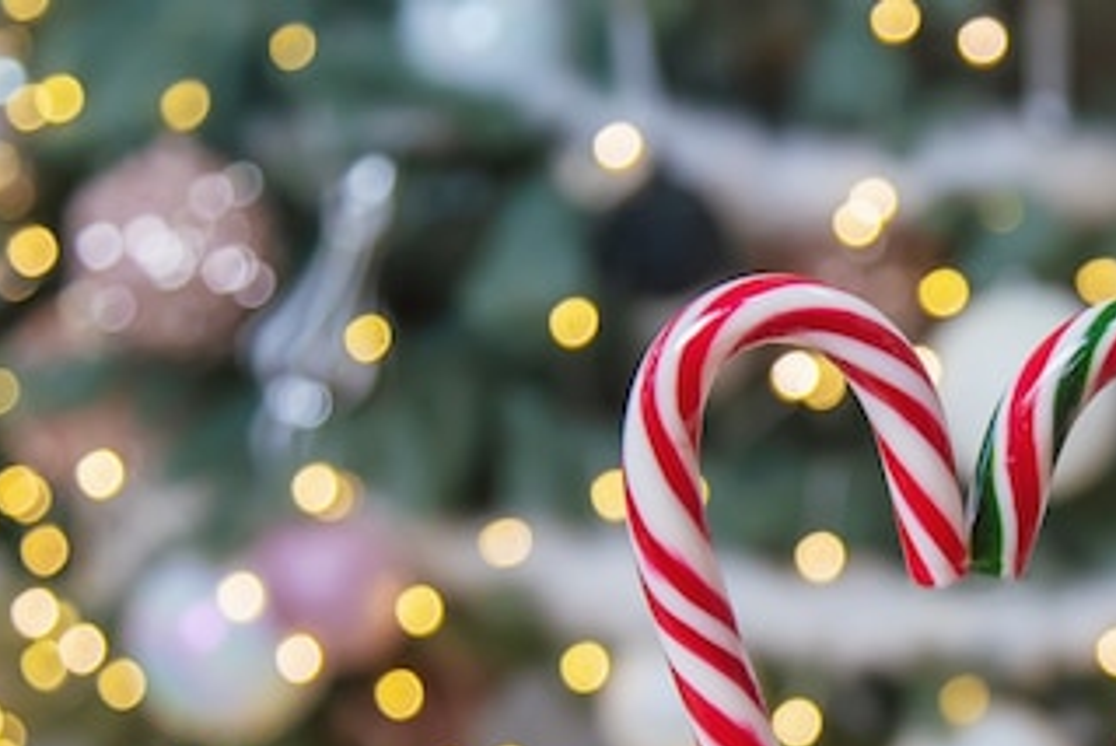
What's the real length of the blurred christmas ornament at (323, 316), longest dimension? Measure in feet.
0.5
Does the blurred christmas ornament at (323, 316) stretch wider than 0.29 ft? (Y/N)
N
What's the minimum gripper opening that fits around the pink ornament ball at (169, 250)? Measure in feet.
0.3
Report the depth value at the blurred christmas ornament at (323, 316). Measure in feet.
5.8
